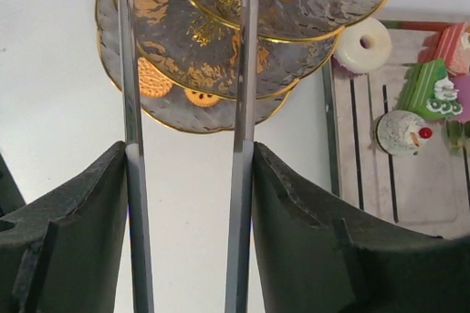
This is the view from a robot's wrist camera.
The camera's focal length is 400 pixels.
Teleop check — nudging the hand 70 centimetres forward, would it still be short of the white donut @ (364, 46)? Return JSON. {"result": false}
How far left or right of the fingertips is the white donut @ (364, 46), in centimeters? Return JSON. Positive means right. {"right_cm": 21}
